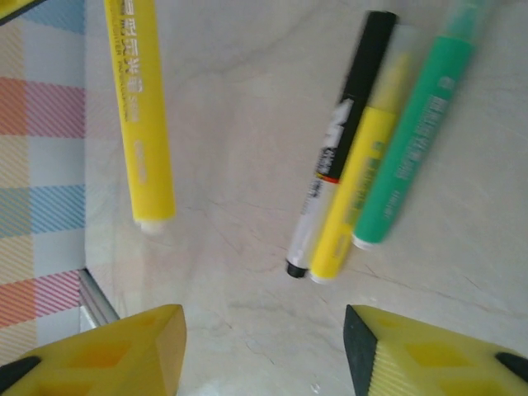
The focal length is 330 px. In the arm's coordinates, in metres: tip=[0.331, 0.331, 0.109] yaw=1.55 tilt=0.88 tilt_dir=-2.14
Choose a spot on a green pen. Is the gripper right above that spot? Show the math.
Green pen: at (412, 140)
Going straight down, the gripper lands at: (405, 263)
Error right in the image ≈ 0.009 m
Error up in the image ≈ 0.057 m
Image right, in the arm's axes = (cos(yaw), sin(yaw)) = (cos(1.55), sin(1.55)) = (0.021, 1.000)
Image up, in the arm's axes = (-sin(yaw), cos(yaw)) = (-1.000, 0.021)
Move = error right * image right + error up * image up = 0.009 * (0.021, 1.000) + 0.057 * (-1.000, 0.021) = (-0.057, 0.010) m
New position = tip + move = (0.331, 0.331) + (-0.057, 0.010) = (0.274, 0.341) m
Length of the move = sqrt((-0.057)^2 + 0.010^2) = 0.058 m
Lined up (within 0.02 m)? 0.058 >= 0.02, so no
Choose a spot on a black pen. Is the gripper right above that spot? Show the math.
Black pen: at (342, 140)
Going straight down, the gripper lands at: (405, 263)
Error right in the image ≈ -0.024 m
Error up in the image ≈ 0.061 m
Image right, in the arm's axes = (cos(yaw), sin(yaw)) = (cos(1.55), sin(1.55)) = (0.021, 1.000)
Image up, in the arm's axes = (-sin(yaw), cos(yaw)) = (-1.000, 0.021)
Move = error right * image right + error up * image up = -0.024 * (0.021, 1.000) + 0.061 * (-1.000, 0.021) = (-0.062, -0.023) m
New position = tip + move = (0.331, 0.331) + (-0.062, -0.023) = (0.269, 0.308) m
Length of the move = sqrt((-0.062)^2 + (-0.023)^2) = 0.066 m
Lined up (within 0.02 m)? 0.066 >= 0.02, so no
